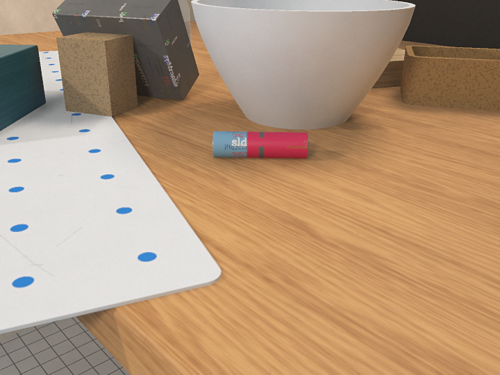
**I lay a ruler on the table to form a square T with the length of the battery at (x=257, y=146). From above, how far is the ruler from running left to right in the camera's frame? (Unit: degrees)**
around 90 degrees

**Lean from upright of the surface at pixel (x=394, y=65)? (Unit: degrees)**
around 0 degrees

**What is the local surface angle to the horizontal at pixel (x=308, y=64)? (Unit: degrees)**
around 67 degrees

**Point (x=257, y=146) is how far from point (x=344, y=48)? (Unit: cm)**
around 9.6 centimetres

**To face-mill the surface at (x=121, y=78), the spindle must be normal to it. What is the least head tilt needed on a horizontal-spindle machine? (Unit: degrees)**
around 0 degrees

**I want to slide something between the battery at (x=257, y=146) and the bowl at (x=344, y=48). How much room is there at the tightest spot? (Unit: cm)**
around 4.4 centimetres

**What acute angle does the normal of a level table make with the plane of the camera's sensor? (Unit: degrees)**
around 23 degrees

